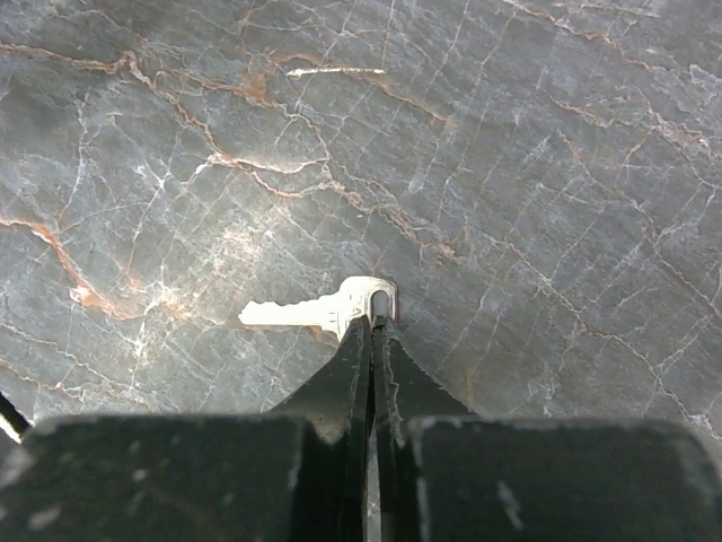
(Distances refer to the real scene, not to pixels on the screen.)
point-to-point distance pixel x=359, y=237–pixel x=572, y=87: 8.9 cm
camera range to pixel x=36, y=165: 17.2 cm
pixel x=56, y=322 depth: 16.9 cm
pixel x=219, y=242 distance from lens: 16.7 cm
distance between pixel x=219, y=242 and pixel x=36, y=165: 7.0 cm
depth of pixel x=572, y=87: 16.3 cm
true distance pixel x=464, y=273 to pixel x=56, y=322: 13.9 cm
